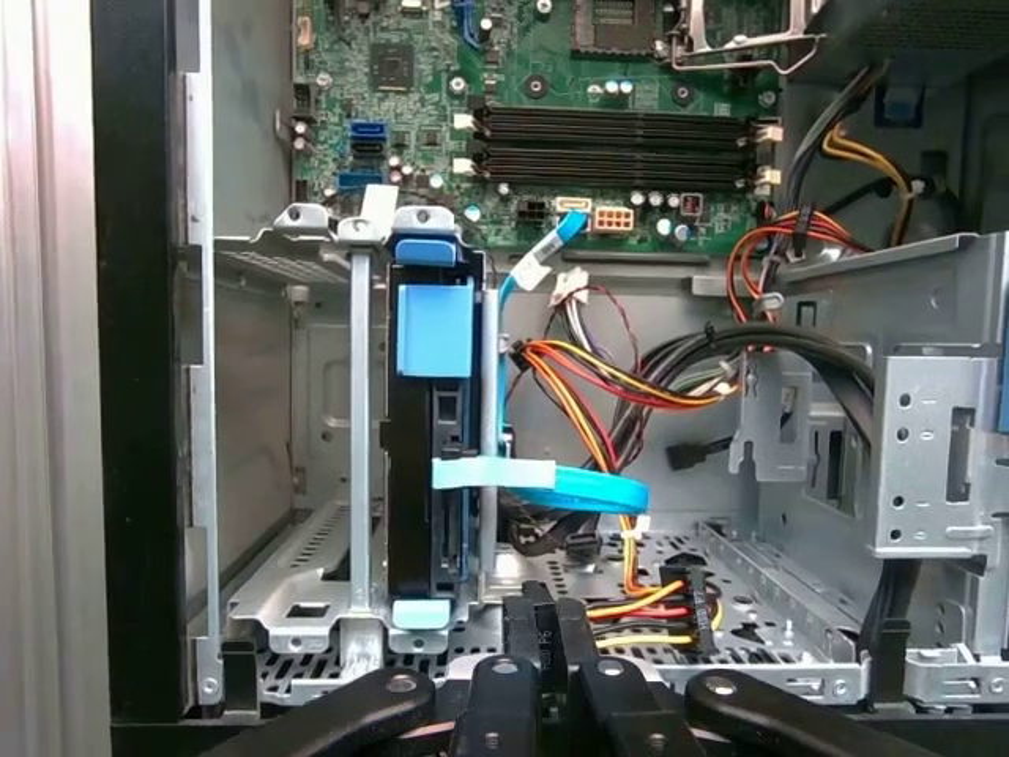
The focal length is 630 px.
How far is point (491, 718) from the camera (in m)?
0.093
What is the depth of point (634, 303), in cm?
33.3
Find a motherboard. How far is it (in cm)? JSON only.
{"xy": [516, 114], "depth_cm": 30.6}
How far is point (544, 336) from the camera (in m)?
0.327
